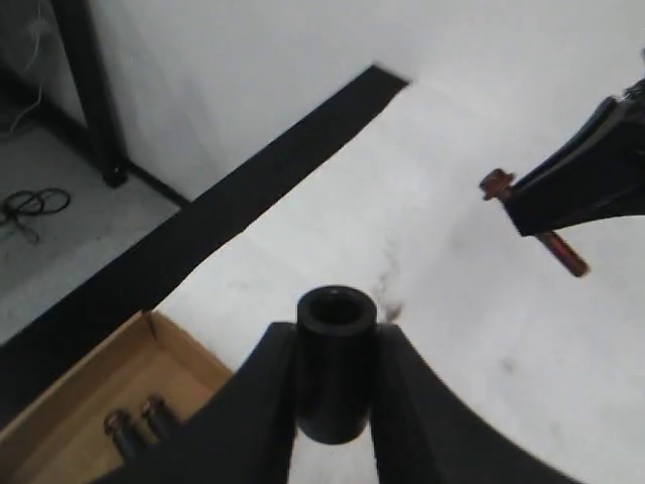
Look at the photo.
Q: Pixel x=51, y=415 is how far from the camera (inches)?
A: The depth is 15.7 in.
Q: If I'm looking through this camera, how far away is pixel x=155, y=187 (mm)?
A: Roughly 1556 mm from the viewpoint.
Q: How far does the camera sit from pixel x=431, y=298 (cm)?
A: Depth: 51.4 cm.
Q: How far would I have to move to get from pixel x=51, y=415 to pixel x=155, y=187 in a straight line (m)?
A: It comes to 1.225 m.
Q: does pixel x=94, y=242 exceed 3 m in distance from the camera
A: No.
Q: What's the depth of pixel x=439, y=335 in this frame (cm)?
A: 49.0 cm, roughly.
